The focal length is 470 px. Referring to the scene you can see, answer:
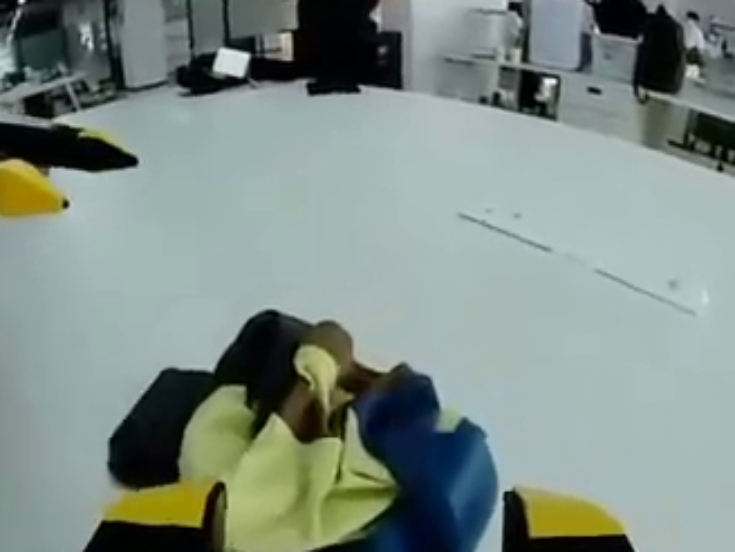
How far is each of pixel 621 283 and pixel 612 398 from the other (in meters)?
0.161

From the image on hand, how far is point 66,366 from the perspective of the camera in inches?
12.51

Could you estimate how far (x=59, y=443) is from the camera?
25.3 cm

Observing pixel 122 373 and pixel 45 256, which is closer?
pixel 122 373

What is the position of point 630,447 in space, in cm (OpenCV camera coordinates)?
(16.5, 10.8, 25.0)

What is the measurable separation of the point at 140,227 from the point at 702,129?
10.757 feet

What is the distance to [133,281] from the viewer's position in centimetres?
42.7

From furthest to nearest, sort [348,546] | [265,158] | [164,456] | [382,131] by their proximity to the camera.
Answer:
[382,131] > [265,158] > [164,456] > [348,546]

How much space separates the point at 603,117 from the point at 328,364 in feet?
7.628

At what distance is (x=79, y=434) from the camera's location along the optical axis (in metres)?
0.263

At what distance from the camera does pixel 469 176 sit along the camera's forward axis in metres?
0.649

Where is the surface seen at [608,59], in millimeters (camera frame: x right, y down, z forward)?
(1205, -1064, 1960)

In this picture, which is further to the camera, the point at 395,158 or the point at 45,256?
the point at 395,158

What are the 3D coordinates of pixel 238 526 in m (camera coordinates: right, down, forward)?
(-0.052, 0.102, 0.169)

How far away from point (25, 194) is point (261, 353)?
15.0 centimetres

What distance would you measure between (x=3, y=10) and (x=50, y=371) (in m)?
6.469

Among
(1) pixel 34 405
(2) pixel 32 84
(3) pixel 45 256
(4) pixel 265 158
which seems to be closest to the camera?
(1) pixel 34 405

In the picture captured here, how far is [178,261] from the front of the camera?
17.99 inches

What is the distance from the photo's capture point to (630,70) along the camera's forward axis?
6.205 feet

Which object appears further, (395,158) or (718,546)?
(395,158)

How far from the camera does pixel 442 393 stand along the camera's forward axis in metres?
0.300

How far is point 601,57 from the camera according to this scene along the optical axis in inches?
78.14

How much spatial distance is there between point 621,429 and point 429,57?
286.4 cm
